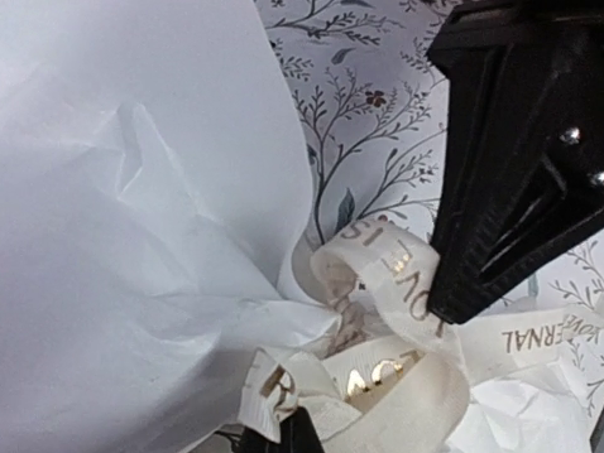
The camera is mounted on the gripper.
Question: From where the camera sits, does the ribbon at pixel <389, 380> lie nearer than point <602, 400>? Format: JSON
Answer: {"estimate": true}

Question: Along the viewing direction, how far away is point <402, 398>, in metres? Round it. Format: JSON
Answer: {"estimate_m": 0.11}

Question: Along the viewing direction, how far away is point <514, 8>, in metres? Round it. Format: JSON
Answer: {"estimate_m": 0.11}

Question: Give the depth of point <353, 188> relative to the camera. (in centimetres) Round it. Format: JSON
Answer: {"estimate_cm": 23}

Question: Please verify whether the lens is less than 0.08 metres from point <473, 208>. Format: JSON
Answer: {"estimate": false}

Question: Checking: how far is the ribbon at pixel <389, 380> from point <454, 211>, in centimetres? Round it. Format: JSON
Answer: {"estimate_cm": 5}

